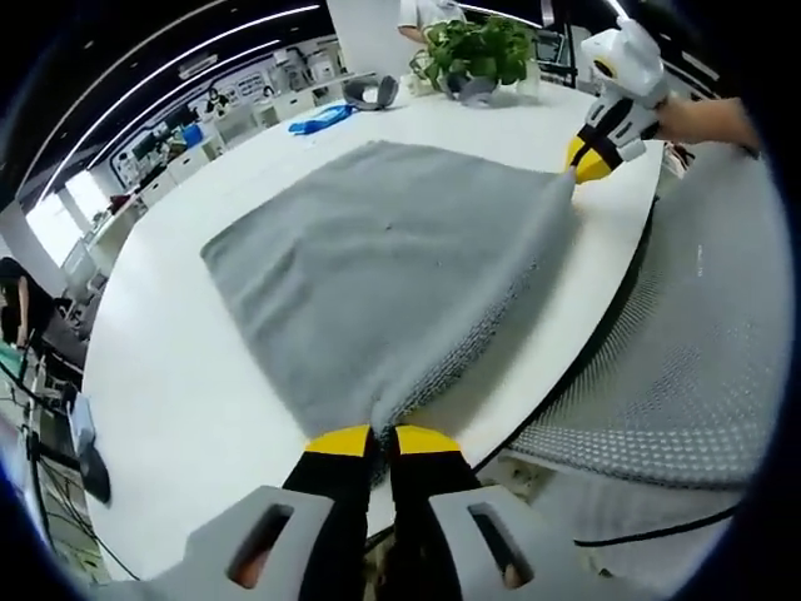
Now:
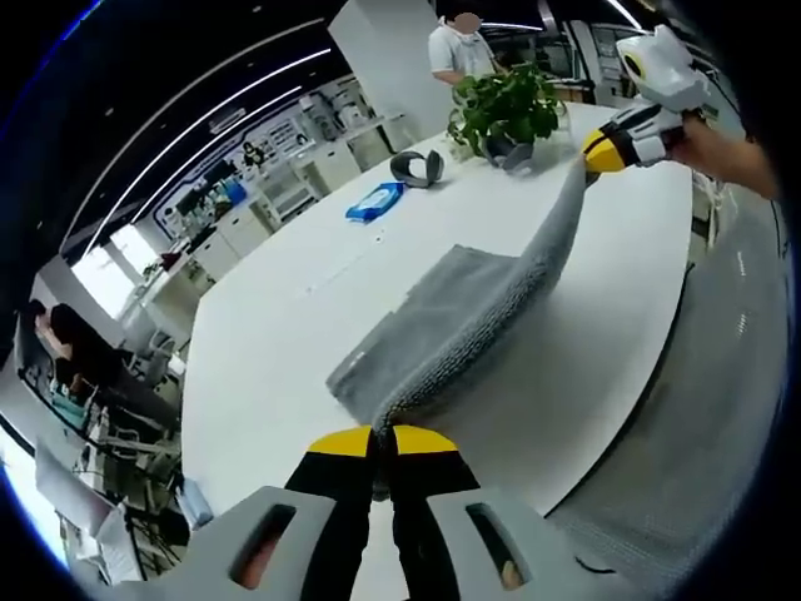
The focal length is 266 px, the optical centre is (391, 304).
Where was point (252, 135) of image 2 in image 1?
[220, 84]
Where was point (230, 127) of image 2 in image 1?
[200, 73]
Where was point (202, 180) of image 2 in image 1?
[162, 126]
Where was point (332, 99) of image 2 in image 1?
[308, 56]
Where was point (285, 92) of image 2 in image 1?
[262, 44]
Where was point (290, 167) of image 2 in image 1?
[250, 110]
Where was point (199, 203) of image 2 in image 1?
[156, 148]
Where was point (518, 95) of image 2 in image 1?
[488, 39]
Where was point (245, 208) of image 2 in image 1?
[199, 148]
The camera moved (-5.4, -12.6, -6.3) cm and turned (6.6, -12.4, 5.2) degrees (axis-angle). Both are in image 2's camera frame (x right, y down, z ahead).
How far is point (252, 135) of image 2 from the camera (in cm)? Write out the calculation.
In image 1: (220, 84)
Lens distortion: too large to triangulate
Estimated depth: about 451.0 cm
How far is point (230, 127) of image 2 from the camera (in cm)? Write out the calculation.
In image 1: (200, 73)
Lens distortion: too large to triangulate
Estimated depth: about 414.6 cm
